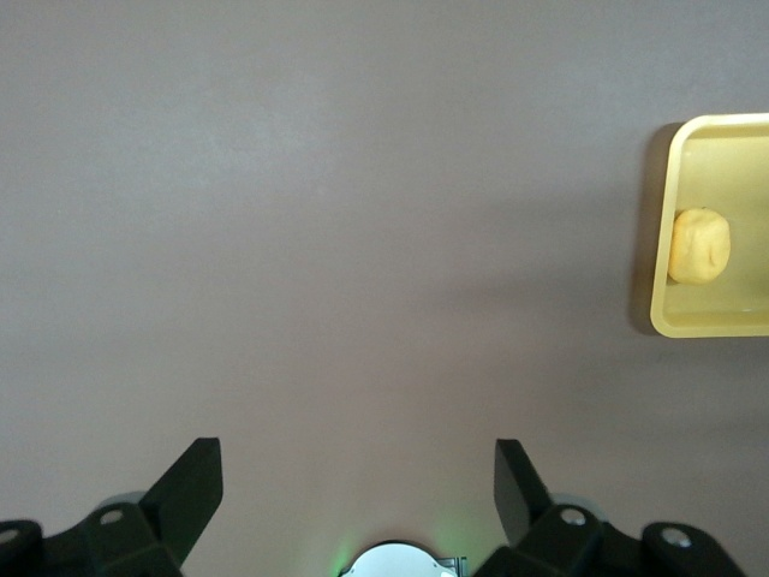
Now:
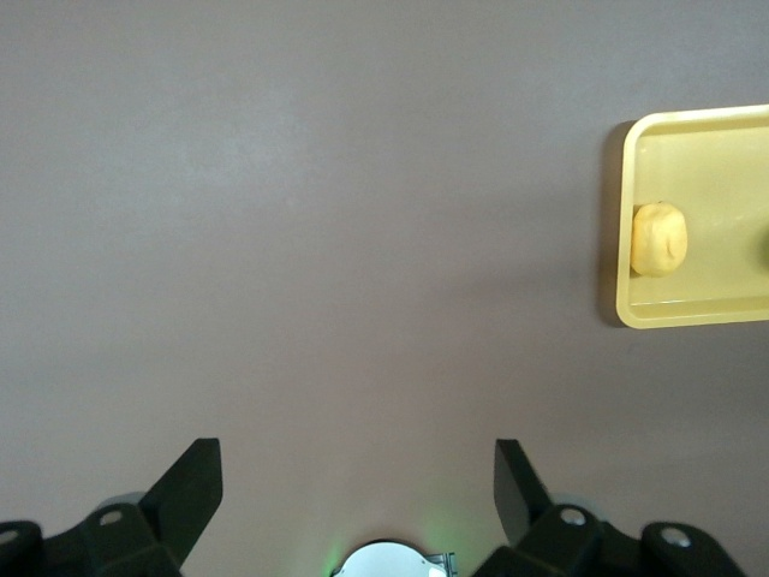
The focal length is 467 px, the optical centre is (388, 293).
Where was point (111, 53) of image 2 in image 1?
[143, 28]
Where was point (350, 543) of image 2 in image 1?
[360, 544]
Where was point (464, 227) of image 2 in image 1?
[498, 225]
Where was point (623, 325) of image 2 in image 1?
[656, 333]
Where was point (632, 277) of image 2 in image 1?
[669, 284]
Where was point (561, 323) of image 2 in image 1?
[592, 329]
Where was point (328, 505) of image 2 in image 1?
[341, 503]
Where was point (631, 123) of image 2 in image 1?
[678, 125]
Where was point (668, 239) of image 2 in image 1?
[711, 247]
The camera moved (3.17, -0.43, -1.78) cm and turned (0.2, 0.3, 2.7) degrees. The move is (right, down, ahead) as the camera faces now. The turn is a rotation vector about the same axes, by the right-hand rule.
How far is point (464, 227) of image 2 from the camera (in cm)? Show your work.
Same point in image 1: (498, 225)
Lens distortion: small
With the camera's turn undone = (498, 225) rotated by (-0.2, -0.3, -2.7) degrees = (492, 222)
Shift in x = 492 - 464 = 28 px
Pixels from centre = 492 - 388 = 104 px
Depth = (focal length * move right - pixels from centre * move ahead) / shift = (467 * 3.17 - 104 * (-1.78)) / 28 = (1480.39 - (-185.12)) / 28 = 1665.51 / 28 = 59.5 cm
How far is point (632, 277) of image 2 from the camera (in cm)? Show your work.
Same point in image 1: (669, 284)
Lens distortion: small
With the camera's turn undone = (669, 284) rotated by (-0.2, -0.3, -2.7) degrees = (665, 273)
Shift in x = 665 - 632 = 33 px
Pixels from centre = 665 - 388 = 277 px
Depth = (focal length * move right - pixels from centre * move ahead) / shift = (467 * 3.17 - 277 * (-1.78)) / 33 = (1480.39 - (-493.06)) / 33 = 1973.45 / 33 = 59.8 cm
